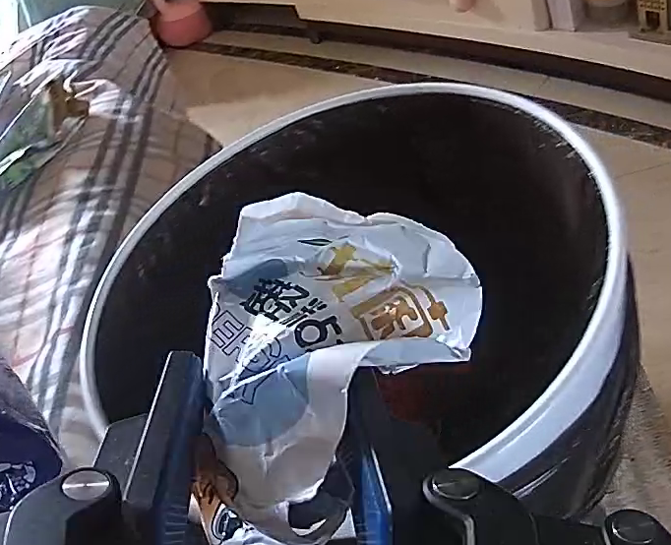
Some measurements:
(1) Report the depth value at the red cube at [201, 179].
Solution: This photo doesn't show any red cube.
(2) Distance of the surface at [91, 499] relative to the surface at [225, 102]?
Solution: The direct distance between the surface at [225, 102] and the surface at [91, 499] works out to 1.443 m.
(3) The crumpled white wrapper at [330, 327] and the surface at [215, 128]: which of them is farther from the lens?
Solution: Comparing how far the crumpled white wrapper at [330, 327] and the surface at [215, 128] are from the camera, the farther is the surface at [215, 128].
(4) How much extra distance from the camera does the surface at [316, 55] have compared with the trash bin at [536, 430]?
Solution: The distance from the camera to the surface at [316, 55] exceeds that to the trash bin at [536, 430] by 1.296 m.
